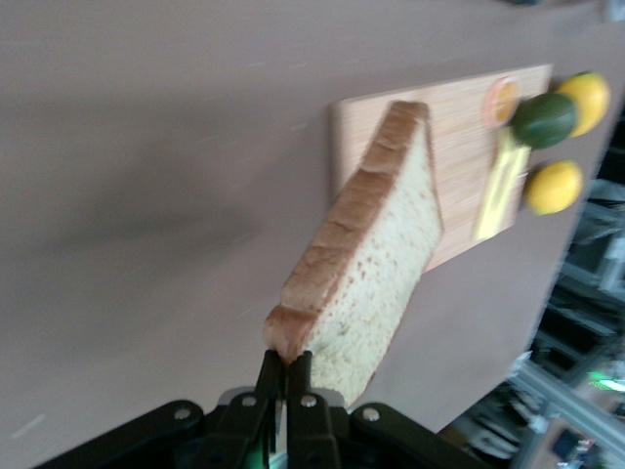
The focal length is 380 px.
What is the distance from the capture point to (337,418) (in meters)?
0.115

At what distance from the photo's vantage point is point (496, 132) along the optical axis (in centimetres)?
46.8

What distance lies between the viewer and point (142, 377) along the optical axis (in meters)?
0.336

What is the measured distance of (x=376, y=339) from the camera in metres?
0.200

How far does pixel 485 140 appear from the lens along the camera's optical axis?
462 mm

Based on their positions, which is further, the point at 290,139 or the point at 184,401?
the point at 290,139

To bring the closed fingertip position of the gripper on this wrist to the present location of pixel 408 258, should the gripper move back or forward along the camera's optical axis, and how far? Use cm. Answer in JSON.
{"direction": "forward", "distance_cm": 4.0}

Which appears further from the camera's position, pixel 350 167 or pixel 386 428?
pixel 350 167

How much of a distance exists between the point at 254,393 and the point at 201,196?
210mm

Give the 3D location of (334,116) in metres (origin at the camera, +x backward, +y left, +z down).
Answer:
(-0.342, -0.018, -0.108)

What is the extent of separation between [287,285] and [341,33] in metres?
0.246

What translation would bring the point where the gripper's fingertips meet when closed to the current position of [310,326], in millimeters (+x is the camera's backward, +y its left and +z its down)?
(13, -9, -24)

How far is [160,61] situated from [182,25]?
2.7 centimetres

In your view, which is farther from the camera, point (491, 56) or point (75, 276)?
point (491, 56)

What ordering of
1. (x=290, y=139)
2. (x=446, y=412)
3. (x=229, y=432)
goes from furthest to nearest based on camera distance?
1. (x=446, y=412)
2. (x=290, y=139)
3. (x=229, y=432)

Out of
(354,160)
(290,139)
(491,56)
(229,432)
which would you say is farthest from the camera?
(491,56)

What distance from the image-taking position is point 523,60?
1.541 feet

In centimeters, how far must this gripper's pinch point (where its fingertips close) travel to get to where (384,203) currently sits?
8.6

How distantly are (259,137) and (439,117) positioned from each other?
206 millimetres

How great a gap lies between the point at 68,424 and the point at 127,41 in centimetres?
30.3

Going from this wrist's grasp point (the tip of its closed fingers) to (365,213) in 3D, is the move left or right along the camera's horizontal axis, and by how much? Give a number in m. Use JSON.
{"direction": "right", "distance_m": 0.033}

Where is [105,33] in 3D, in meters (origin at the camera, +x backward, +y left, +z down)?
(-0.225, 0.126, -0.122)

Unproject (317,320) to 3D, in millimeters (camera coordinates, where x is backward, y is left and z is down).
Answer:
(-153, -1, 34)

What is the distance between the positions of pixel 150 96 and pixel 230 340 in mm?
236

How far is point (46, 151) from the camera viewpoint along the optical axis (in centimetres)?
23.2

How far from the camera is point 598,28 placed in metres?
0.538

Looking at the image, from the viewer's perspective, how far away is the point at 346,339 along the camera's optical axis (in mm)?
174
